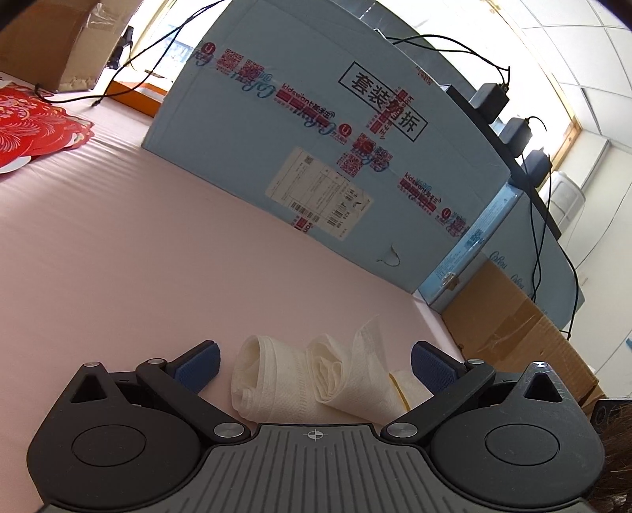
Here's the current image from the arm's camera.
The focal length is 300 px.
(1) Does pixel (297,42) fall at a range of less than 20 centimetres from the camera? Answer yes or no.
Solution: No
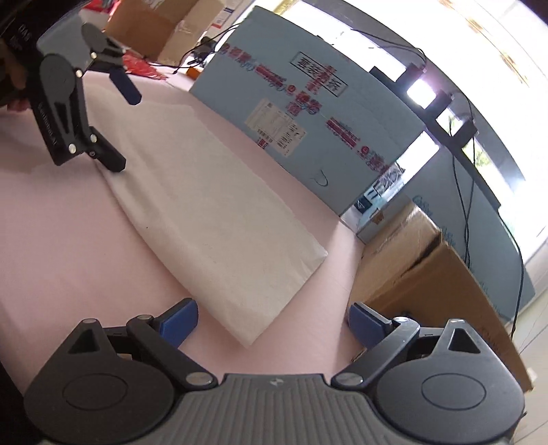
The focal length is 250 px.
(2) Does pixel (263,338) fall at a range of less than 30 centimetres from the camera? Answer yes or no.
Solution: Yes
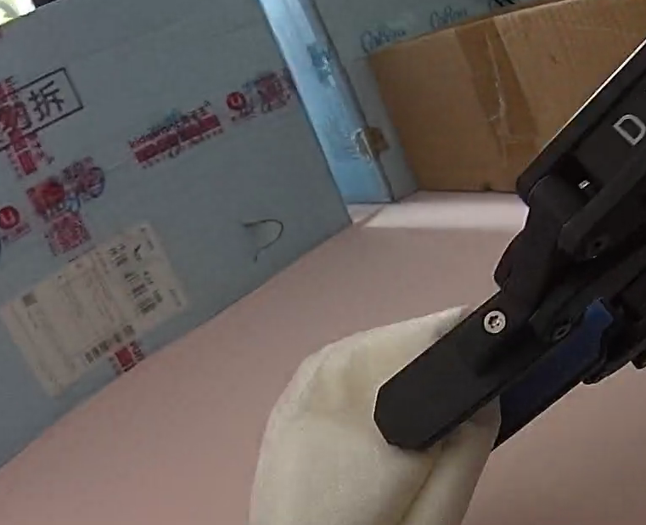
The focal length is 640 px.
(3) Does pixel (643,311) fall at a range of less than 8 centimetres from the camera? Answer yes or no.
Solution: No
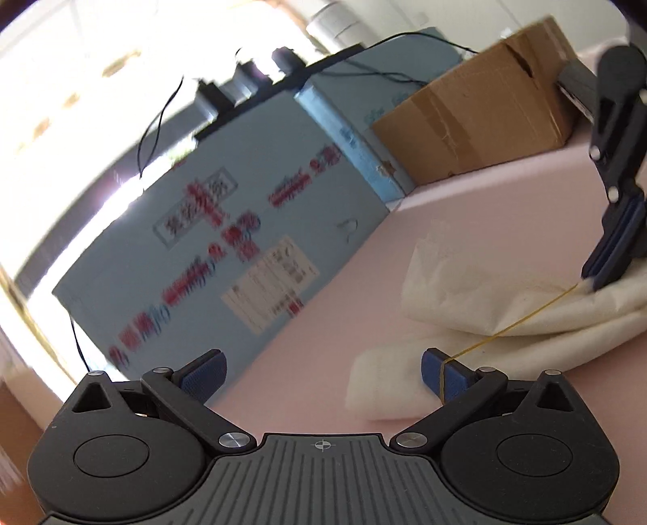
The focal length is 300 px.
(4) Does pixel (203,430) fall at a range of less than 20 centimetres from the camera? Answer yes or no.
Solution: Yes
